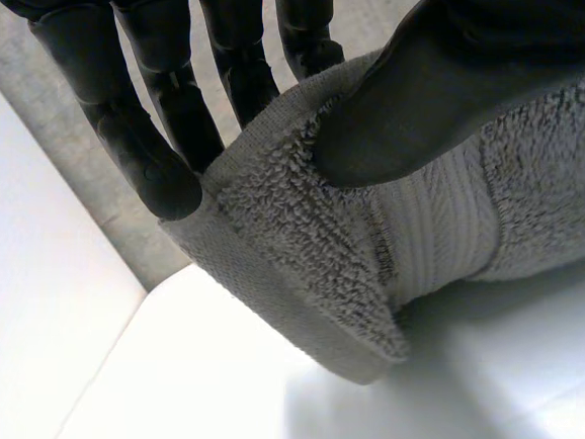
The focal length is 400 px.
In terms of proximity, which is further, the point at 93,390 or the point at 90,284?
the point at 90,284

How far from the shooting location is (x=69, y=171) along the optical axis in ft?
2.08

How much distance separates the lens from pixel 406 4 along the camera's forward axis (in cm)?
62.0

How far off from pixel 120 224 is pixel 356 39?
488mm

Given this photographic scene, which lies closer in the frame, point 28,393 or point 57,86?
point 28,393

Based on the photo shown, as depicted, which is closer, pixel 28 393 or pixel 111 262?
pixel 28 393

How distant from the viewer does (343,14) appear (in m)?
0.61

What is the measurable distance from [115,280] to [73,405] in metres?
0.22

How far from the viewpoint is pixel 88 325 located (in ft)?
1.67

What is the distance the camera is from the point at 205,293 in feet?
1.66

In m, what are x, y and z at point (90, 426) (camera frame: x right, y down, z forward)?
(-0.187, 0.192, 0.362)

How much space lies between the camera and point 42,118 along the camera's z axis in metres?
0.61

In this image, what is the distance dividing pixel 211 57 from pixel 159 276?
37.5cm

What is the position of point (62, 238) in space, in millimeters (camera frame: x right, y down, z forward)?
(-326, 27, 553)

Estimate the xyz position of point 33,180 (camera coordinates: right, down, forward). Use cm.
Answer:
(-37.3, -5.6, 56.2)

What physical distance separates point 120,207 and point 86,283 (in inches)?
6.00

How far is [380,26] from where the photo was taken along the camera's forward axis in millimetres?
623

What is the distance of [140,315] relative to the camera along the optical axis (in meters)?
0.58

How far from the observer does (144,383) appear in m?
0.38

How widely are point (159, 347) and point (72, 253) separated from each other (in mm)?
225

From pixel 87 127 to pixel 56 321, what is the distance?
0.31 metres
